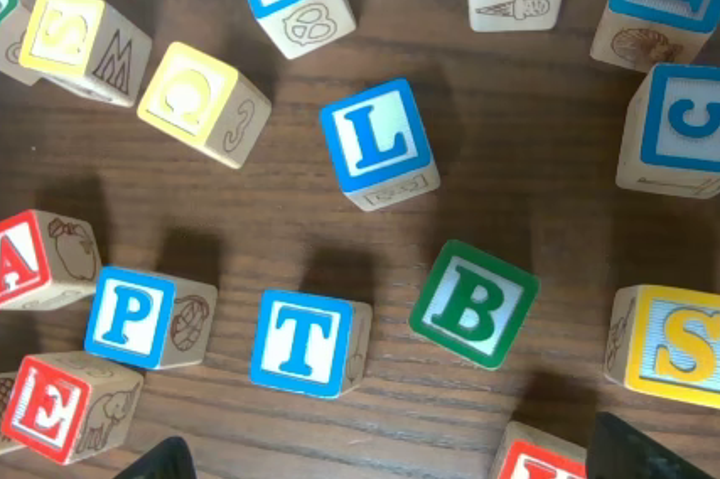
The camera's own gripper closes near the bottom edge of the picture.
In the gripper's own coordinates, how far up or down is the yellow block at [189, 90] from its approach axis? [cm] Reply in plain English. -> For the arm to point straight at the yellow block at [189, 90], its up/down shift in the tool frame is 5.1 cm up.
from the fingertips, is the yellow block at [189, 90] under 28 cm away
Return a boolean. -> True
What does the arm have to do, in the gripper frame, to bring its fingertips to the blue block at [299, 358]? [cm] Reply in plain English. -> Using the gripper's own axes, the move from the fingertips to the blue block at [299, 358] is 2.3 cm to the left, 2.3 cm down and 7.2 cm forward.
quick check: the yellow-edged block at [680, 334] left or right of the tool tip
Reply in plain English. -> right
